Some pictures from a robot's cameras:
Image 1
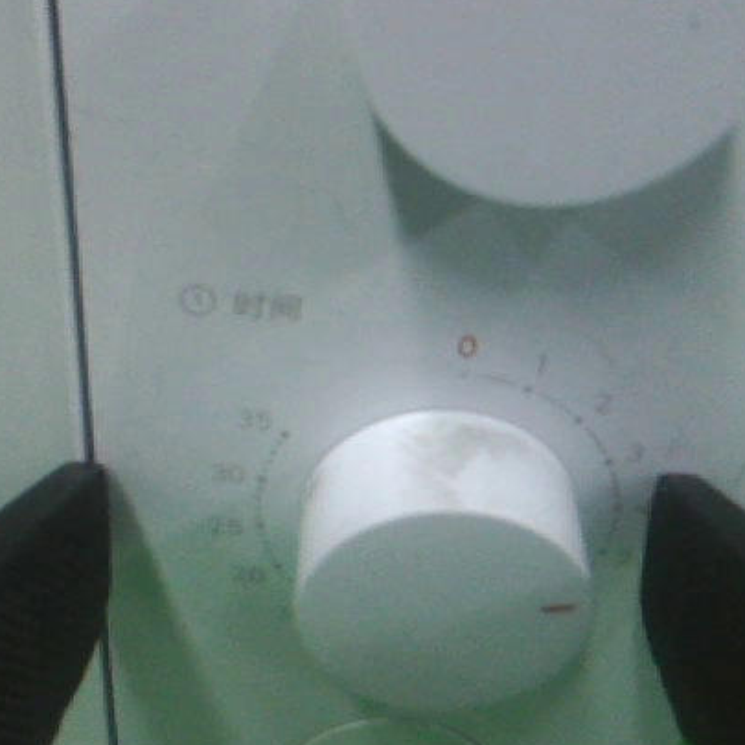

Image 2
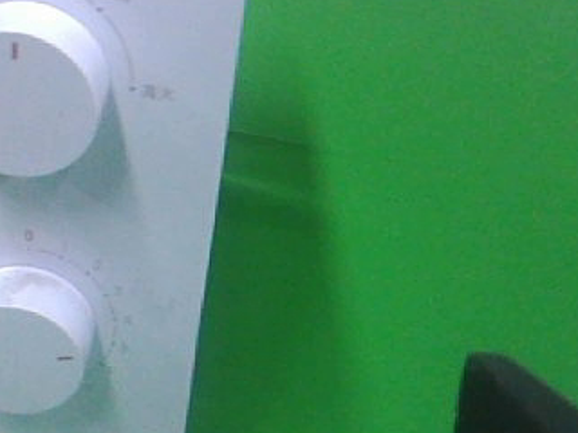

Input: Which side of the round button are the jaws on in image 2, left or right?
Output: right
